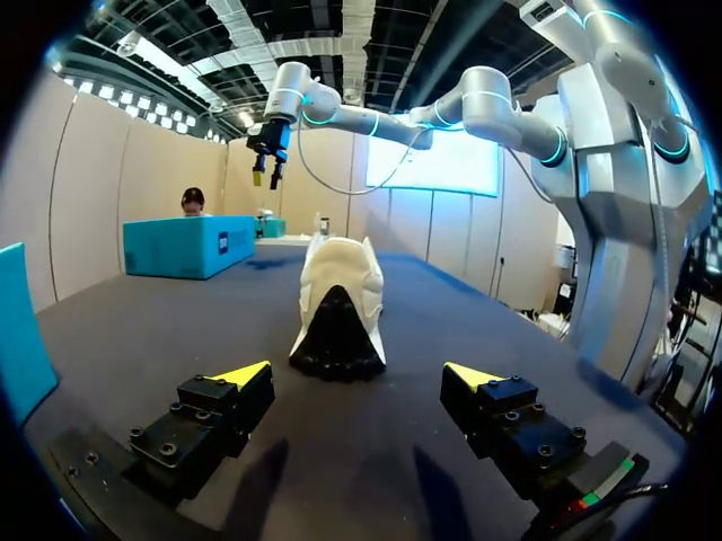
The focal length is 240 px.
point [307, 382]-to-point [522, 189] depth gap: 184.6 centimeters
point [373, 381] distance from lens: 20.3 centimeters
point [302, 378] ↔ point [522, 189] distance: 280.9 centimeters
camera range to point [376, 183]: 181.7 centimeters
sensor-to-point [316, 191] distance: 231.5 centimeters
